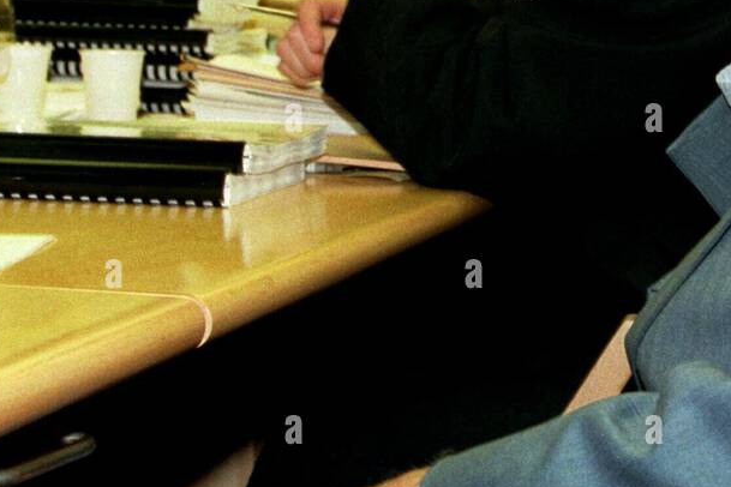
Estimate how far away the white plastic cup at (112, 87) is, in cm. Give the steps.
Opposite edges: (112, 49), (112, 124)
True span ~ 8.0 cm
Span in the image = 124 - 49 = 75 px
Focal length ~ 1760 px
Depth = focal length * true span / span in the image = 1760 * 8.0 / 75 = 187.7 cm
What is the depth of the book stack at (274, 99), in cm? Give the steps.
Opposite edges: (184, 109), (363, 129)
True span ~ 19.0 cm
Span in the image = sqrt((363 - 184)**2 + (129 - 109)**2) = 180 px
Depth = focal length * true span / span in the image = 1760 * 19.0 / 180 = 185.8 cm
